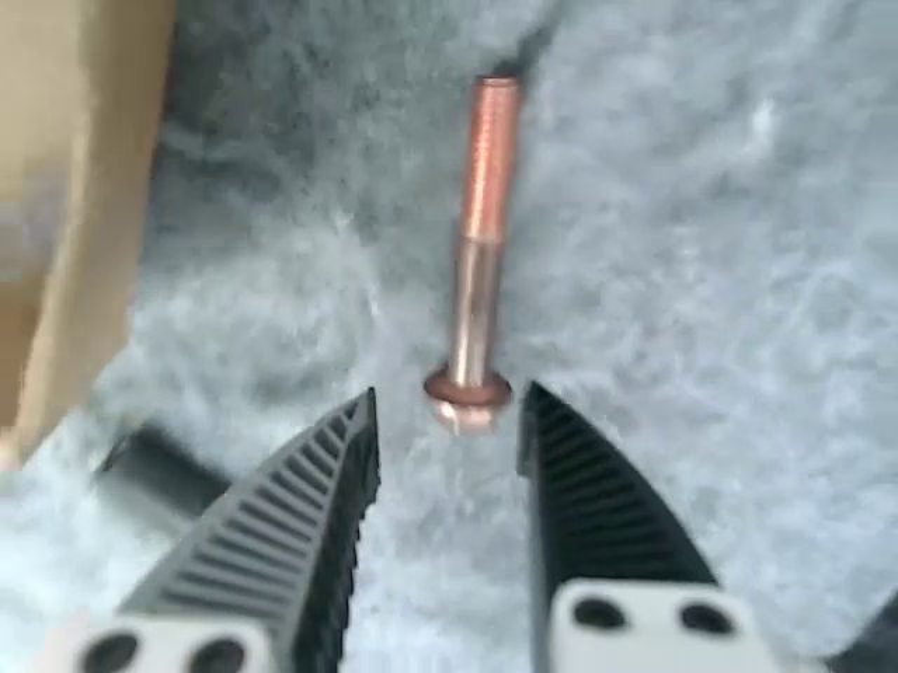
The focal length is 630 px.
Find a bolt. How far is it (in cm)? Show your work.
Location: (477, 253)
Opposite edges: (466, 430), (478, 82)
Size in the image = √((478 - 466)² + (430 - 82)²) = 348 px
True size ≈ 7.5 cm
Distance = focal length · true size / size in the image = 630 · 7.5 / 348 = 13.6 cm
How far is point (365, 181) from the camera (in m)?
0.13
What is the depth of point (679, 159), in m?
0.13
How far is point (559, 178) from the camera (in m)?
0.13
